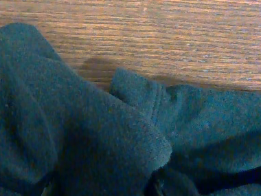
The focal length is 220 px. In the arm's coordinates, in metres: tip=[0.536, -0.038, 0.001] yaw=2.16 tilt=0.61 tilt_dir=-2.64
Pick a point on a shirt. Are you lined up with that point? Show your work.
Shirt: pixel (89, 137)
Where the gripper would land if lowered straight down: (102, 183)
Offset right in the image ≈ -0.006 m
Offset up in the image ≈ 0.018 m
Image right, in the arm's axes = (cos(yaw), sin(yaw)) = (cos(2.16), sin(2.16)) = (-0.556, 0.831)
Image up, in the arm's axes = (-sin(yaw), cos(yaw)) = (-0.831, -0.556)
Move = offset right × image right + offset up × image up = -0.006 × (-0.556, 0.831) + 0.018 × (-0.831, -0.556) = (-0.012, -0.015) m
Goal = tip + move = (0.536, -0.038) + (-0.012, -0.015) = (0.524, -0.053) m
Length of the move = √((-0.012)² + (-0.015)²) = 0.019 m
Lined up (within 0.02 m)? 0.019 < 0.02, so yes
